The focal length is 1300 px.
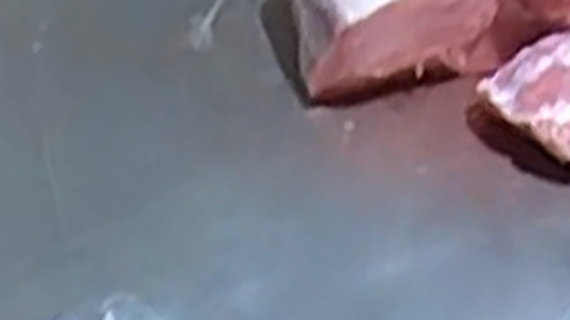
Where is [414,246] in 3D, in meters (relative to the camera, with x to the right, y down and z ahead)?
(0.092, 0.062, 0.923)

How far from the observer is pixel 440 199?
966 mm

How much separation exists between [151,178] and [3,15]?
0.33 meters

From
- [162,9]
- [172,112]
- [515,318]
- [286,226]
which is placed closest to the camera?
[515,318]

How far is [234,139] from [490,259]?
247mm

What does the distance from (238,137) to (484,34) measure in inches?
8.56

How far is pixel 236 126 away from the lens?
1.07 meters

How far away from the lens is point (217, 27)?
3.882 feet

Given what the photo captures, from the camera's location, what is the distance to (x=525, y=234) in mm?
934

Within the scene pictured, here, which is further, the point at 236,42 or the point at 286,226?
the point at 236,42

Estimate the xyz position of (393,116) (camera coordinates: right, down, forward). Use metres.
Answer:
(0.088, -0.035, 1.045)

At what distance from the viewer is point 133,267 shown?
0.95m

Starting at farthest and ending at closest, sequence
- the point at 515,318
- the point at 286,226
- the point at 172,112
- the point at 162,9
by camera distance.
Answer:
the point at 162,9
the point at 172,112
the point at 286,226
the point at 515,318

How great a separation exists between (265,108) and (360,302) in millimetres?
250

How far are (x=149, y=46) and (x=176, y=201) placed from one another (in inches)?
9.48

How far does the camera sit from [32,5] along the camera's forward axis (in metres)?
1.27

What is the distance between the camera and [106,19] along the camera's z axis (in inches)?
48.66

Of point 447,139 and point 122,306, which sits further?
point 447,139

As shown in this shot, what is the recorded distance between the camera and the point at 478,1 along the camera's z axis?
1018 mm

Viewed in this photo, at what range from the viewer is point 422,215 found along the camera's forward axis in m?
0.95

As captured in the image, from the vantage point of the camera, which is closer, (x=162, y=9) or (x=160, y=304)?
(x=160, y=304)

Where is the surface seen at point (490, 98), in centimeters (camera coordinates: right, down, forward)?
(15.9, -4.8, 99.8)

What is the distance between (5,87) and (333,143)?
318mm
